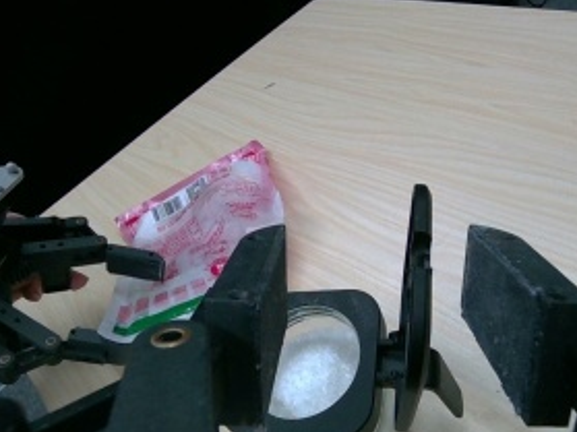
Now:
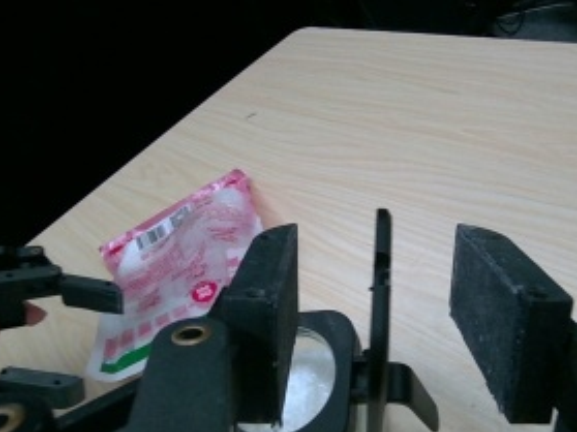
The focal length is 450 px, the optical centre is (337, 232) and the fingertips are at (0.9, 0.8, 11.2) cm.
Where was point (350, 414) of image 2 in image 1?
[375, 398]
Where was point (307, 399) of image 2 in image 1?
[328, 381]
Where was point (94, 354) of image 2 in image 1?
[106, 319]
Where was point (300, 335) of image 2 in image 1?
[322, 315]
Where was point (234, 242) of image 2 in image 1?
[252, 219]
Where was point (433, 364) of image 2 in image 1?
[457, 348]
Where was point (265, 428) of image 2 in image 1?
[286, 410]
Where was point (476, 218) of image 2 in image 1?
[504, 197]
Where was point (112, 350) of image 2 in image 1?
[126, 315]
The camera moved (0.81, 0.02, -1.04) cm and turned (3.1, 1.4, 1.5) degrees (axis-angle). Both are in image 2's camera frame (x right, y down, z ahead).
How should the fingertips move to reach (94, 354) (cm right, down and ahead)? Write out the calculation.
In image 1: (106, 319)
Lens distortion: small
With the camera's turn undone = (106, 319) rotated by (-3.1, -1.4, -1.5) degrees = (92, 352)
Disparity in x = 92 - 94 = -2 px, too small to triangulate
Depth by eye ≈ 29.4 cm
Right of the camera = (x - centre x) * depth / focal length = (94 - 337) * 29.4 / 450 = -15.9 cm
Down from the camera = (y - centre y) * depth / focal length = (354 - 232) * 29.4 / 450 = 8.0 cm
Offset = (right, down, depth) - fingertips = (-15.9, 8.0, 29.4) - (0.9, 0.8, 11.2) = (-16.8, 7.2, 18.2) cm
Would closing now pinch that exact spot? no
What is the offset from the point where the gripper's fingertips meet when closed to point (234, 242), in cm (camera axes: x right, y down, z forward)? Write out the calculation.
In image 1: (252, 219)
Lens distortion: small
With the camera's turn undone = (252, 219) rotated by (-3.1, -1.4, -1.5) degrees = (241, 246)
Disparity in x = 241 - 234 = 7 px, too small to triangulate
Depth by eye ≈ 34.6 cm
Right of the camera = (x - centre x) * depth / focal length = (234 - 337) * 34.6 / 450 = -7.9 cm
Down from the camera = (y - centre y) * depth / focal length = (242 - 232) * 34.6 / 450 = 0.8 cm
Offset = (right, down, depth) - fingertips = (-7.9, 0.8, 34.6) - (0.9, 0.8, 11.2) = (-8.8, 0.0, 23.4) cm
Would closing now pinch that exact spot? no
